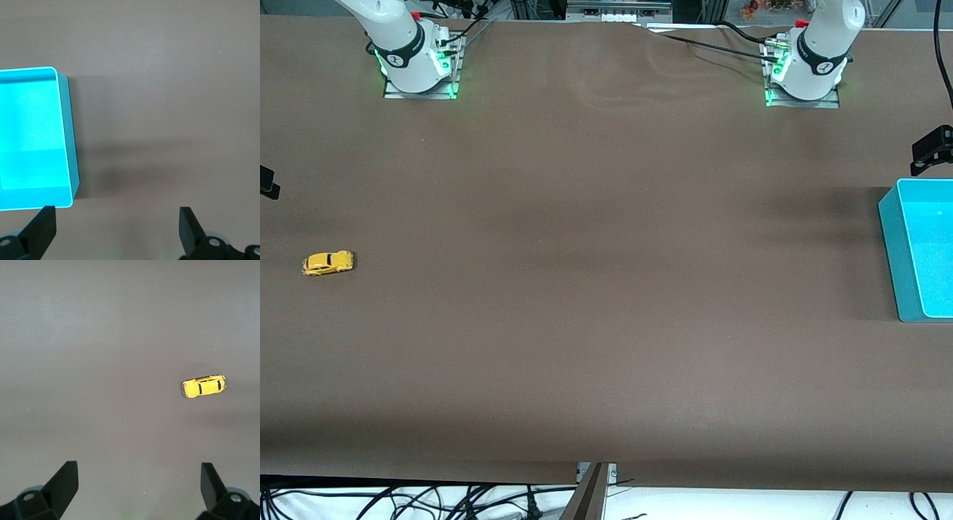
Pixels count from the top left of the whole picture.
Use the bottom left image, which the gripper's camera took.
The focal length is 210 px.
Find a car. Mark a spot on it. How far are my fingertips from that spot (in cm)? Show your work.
Where the fingertips would meet: pixel (141, 467), depth: about 16.4 cm
Car: pixel (203, 386), depth: about 53.2 cm
Forward = object depth - fingertip depth = 53.2 - 16.4 = 36.8 cm
Right of the fingertips: about 13.4 cm
Down from the fingertips: about -7.1 cm
Straight-line distance = sqrt(forward^2 + right^2 + down^2) = sqrt(36.8^2 + 13.4^2 + (-7.1)^2) = 39.8 cm
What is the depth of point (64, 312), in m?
0.54
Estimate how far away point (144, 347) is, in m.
0.55
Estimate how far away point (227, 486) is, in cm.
63.3
